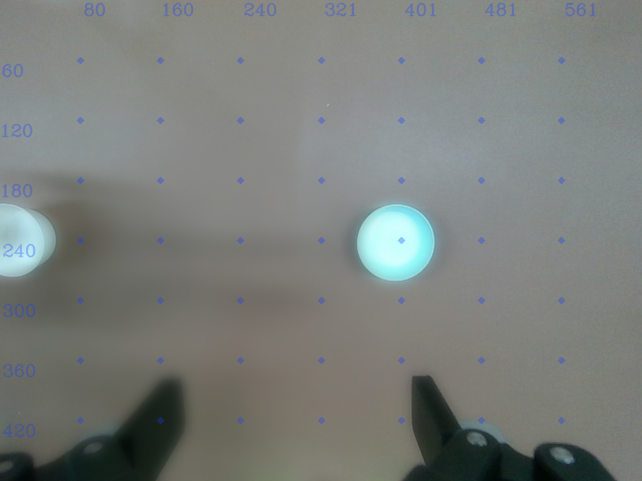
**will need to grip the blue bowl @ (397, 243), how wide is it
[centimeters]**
Width-wise, the blue bowl @ (397, 243) comes in at 12.3 cm.

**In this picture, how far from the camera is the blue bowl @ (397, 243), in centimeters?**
The depth at the blue bowl @ (397, 243) is 62.6 cm.

